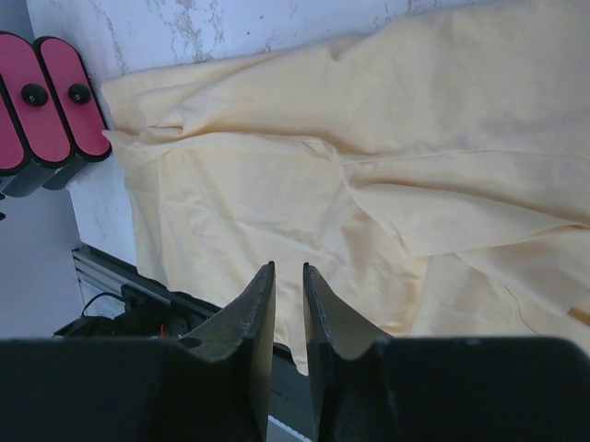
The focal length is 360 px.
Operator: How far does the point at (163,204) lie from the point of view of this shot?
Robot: The camera is 53.4 centimetres from the point at (163,204).
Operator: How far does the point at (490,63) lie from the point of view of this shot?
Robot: The camera is 25.1 centimetres from the point at (490,63).
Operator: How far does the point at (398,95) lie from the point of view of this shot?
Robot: The camera is 28.8 centimetres from the point at (398,95).
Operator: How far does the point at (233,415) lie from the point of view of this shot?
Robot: The camera is 6.0 centimetres from the point at (233,415).
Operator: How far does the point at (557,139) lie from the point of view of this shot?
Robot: The camera is 23.9 centimetres from the point at (557,139).
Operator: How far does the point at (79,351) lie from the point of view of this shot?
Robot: The camera is 3.4 centimetres from the point at (79,351).
